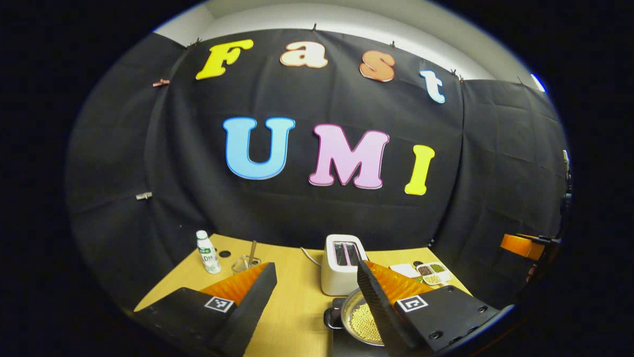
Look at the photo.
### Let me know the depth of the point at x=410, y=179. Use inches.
31.9 inches

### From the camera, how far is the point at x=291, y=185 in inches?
30.6 inches

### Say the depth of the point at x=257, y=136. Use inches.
28.4 inches

